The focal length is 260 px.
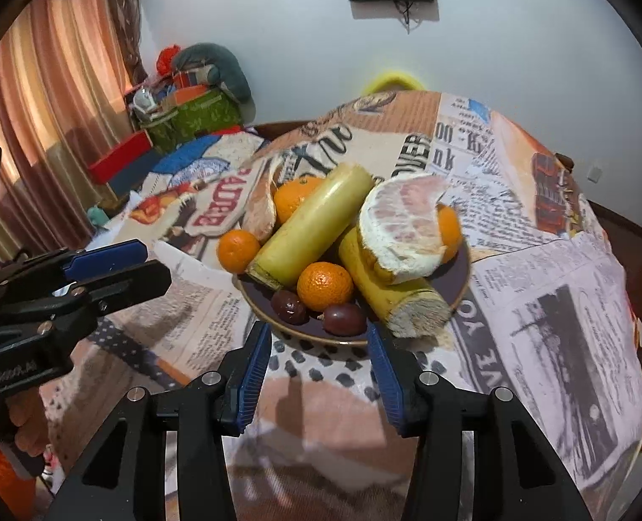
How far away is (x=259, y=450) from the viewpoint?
122 mm

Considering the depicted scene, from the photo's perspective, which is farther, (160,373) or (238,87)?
(238,87)

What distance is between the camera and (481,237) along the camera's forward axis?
0.220 meters

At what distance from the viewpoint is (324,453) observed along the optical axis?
0.118 m

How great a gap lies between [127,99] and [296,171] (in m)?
1.836

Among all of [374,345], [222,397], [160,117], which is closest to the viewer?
[222,397]

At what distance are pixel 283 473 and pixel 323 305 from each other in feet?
0.354

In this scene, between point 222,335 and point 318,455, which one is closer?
point 318,455

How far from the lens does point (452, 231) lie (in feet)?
0.564

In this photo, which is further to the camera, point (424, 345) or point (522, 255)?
point (522, 255)

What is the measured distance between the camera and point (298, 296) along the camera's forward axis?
0.172m

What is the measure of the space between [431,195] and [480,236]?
3.91 inches

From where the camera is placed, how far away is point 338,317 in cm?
15.1

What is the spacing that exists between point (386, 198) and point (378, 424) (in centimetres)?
13.9

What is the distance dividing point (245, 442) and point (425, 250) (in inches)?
6.00

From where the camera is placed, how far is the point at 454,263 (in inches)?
7.35

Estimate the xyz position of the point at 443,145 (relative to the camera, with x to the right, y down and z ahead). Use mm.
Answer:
(194, -183, 351)

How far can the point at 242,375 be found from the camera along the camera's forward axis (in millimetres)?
79

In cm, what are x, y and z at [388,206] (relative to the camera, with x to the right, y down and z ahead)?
(4.1, -3.3, 15.4)

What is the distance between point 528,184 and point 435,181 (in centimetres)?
24.2

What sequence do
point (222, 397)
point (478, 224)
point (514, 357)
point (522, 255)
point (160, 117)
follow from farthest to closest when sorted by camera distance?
1. point (160, 117)
2. point (478, 224)
3. point (522, 255)
4. point (514, 357)
5. point (222, 397)

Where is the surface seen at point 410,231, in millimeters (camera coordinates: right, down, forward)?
(48, -16, 135)

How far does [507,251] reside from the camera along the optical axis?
0.197 m
